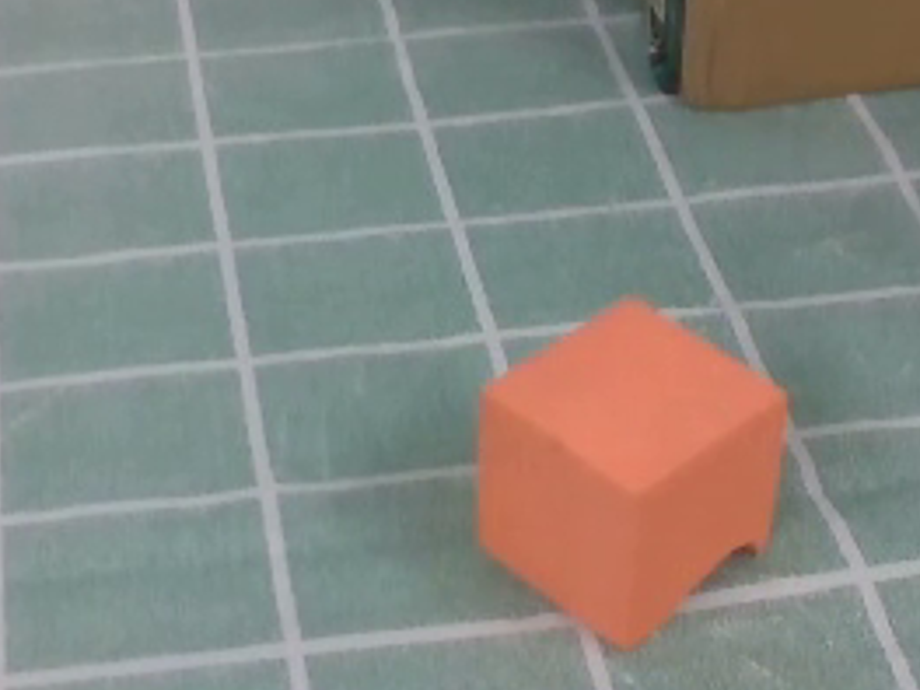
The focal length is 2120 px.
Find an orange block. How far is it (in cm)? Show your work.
Location: (627, 446)
Edge pixels: (503, 376), (742, 549)
Size in the image = sqrt((742 - 503)^2 + (549 - 376)^2) = 295 px
True size ≈ 5.0 cm
Distance from the camera = focal length * true size / size in the image = 2120 * 5.0 / 295 = 35.9 cm
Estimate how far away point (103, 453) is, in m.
0.388
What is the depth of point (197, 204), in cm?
45.0
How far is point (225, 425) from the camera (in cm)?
39.4
